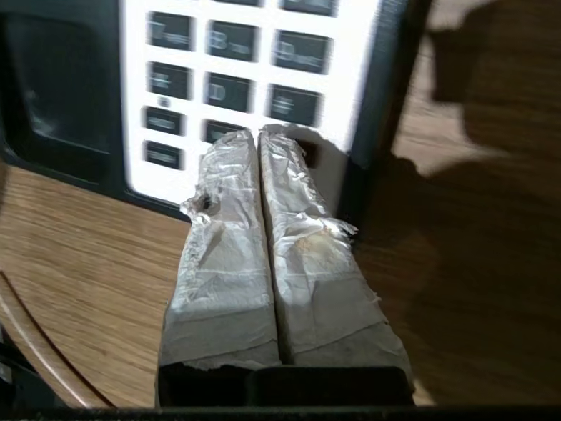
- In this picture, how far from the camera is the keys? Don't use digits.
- One hundred thirty-one millimetres.
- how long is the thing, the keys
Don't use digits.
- Fourteen millimetres.
